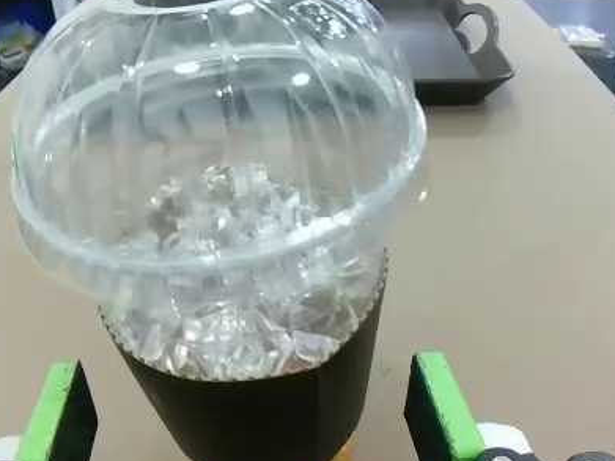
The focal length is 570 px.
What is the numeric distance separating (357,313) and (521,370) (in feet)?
0.48

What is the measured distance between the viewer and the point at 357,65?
0.10 meters

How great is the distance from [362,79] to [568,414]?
18.8 centimetres

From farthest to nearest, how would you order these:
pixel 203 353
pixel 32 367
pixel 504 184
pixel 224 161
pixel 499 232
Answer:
pixel 504 184 > pixel 499 232 > pixel 32 367 > pixel 203 353 > pixel 224 161

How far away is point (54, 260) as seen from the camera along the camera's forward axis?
96mm

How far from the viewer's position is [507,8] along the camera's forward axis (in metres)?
0.63

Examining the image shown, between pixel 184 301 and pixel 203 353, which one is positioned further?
pixel 203 353

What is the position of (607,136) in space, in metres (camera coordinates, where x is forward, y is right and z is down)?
(0.386, 0.228, -0.069)

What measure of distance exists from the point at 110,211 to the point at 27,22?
11.803ft

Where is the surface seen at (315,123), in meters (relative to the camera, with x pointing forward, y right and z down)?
(0.093, 0.001, -0.018)

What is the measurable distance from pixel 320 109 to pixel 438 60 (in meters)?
0.45

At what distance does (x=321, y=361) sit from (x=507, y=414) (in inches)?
5.36

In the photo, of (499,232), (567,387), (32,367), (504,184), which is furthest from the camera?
(504,184)

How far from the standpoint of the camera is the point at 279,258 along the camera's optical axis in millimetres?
92

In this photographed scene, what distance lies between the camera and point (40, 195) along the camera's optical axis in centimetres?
9.8

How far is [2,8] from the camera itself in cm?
288.5

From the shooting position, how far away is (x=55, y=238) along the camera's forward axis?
0.09 meters

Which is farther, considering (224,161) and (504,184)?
(504,184)

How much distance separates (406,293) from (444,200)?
3.26 inches

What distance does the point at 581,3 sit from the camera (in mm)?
3429

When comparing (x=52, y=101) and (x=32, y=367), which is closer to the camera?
(x=52, y=101)

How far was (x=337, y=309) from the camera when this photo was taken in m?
0.12

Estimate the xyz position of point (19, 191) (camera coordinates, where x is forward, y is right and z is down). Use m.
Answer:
(0.102, -0.057, -0.007)
